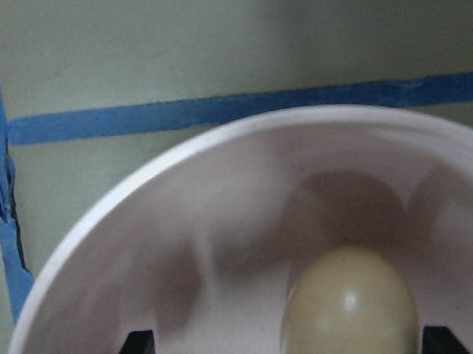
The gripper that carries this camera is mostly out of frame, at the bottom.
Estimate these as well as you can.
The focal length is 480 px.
how far to the egg from the fingertips
In inches, please.
approx. 1 in

